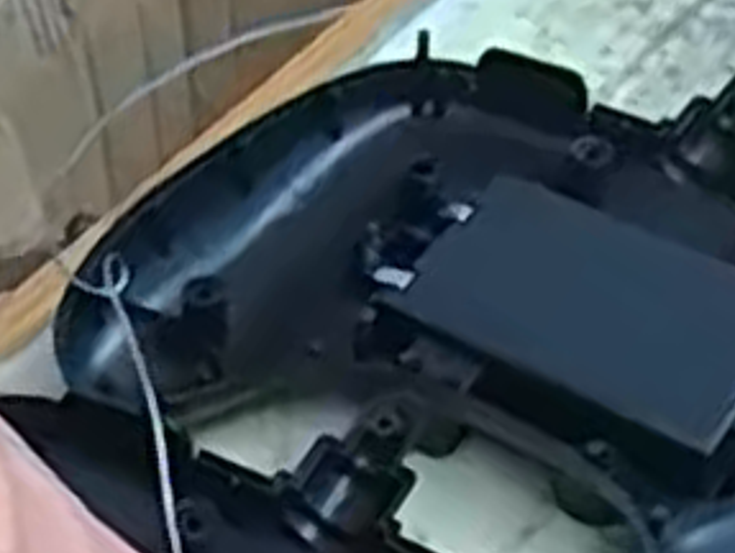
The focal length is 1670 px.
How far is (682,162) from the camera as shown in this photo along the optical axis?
262 mm

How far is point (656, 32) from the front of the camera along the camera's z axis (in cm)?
30.6

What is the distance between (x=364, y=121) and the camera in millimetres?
271

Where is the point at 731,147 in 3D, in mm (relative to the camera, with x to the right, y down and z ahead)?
(56, -20, 261)

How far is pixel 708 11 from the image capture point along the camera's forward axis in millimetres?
310

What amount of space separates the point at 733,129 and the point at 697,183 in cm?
1.1

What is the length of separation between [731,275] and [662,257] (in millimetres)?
10

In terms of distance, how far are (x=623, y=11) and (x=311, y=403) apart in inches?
4.39

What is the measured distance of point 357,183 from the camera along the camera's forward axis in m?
0.274

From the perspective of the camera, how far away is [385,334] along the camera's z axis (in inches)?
9.34

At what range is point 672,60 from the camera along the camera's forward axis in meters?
0.301

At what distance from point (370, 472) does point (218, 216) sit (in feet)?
0.206

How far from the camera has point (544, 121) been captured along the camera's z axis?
26.9 centimetres

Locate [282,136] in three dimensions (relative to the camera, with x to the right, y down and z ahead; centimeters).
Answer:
(-1.3, -2.2, 26.3)

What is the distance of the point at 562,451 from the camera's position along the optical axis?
21.4 cm

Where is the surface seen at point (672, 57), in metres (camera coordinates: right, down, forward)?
(0.054, -0.038, 0.302)
